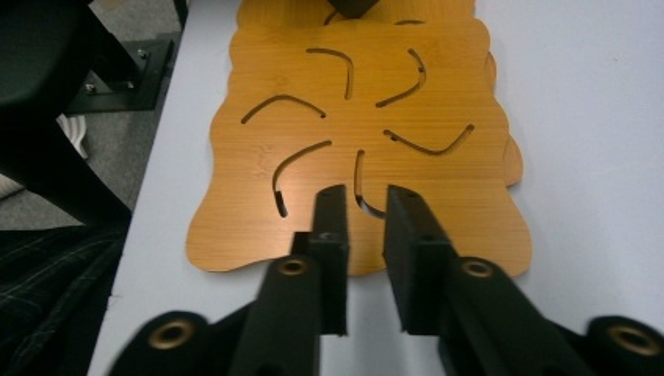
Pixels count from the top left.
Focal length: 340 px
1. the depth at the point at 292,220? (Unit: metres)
about 0.146 m
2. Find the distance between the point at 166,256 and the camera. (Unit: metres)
about 0.152 m
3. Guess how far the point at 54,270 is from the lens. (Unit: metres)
about 0.274 m
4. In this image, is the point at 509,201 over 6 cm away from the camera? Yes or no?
yes
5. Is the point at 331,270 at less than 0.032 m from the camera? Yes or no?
no
